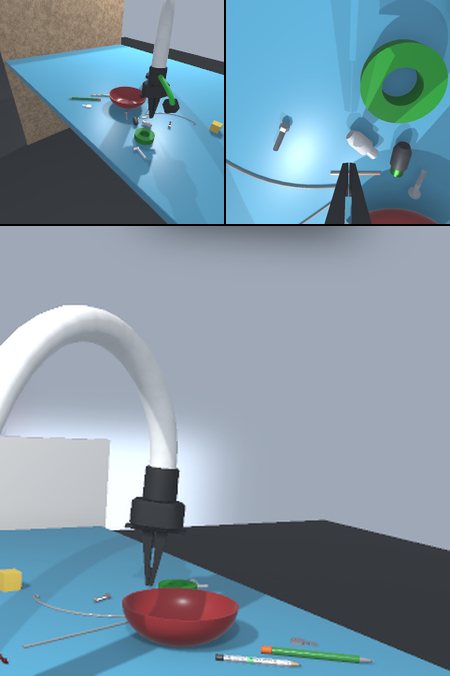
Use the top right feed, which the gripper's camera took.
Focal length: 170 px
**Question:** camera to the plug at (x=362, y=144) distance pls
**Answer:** It's 6.6 in away.

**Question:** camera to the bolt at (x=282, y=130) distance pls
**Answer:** It's 7.1 in away.

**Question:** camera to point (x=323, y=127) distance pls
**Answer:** It's 7.2 in away.

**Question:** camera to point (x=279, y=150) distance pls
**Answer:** It's 8.2 in away.

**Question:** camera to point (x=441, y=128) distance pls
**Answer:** It's 6.6 in away.

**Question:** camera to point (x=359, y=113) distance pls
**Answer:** It's 6.7 in away.

